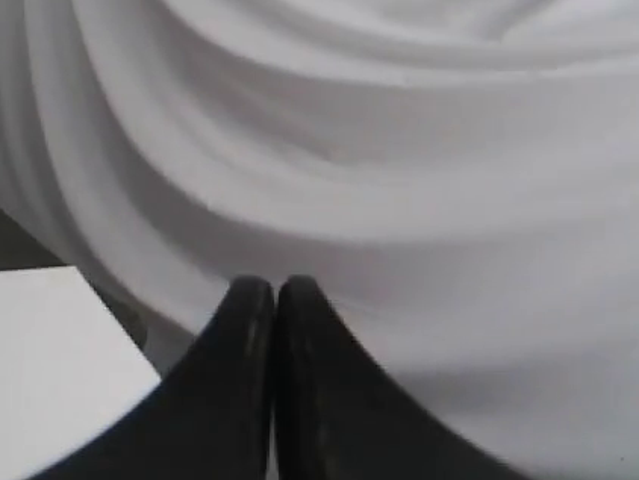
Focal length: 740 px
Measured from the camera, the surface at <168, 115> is 1694 millimeters away.
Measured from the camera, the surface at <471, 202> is 1206 millimeters away.
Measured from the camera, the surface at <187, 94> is 1643 millimeters away.
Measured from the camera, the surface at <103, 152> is 1864 millimeters away.
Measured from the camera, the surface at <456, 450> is 72 millimeters away.
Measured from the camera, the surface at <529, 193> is 1142 millimeters away.
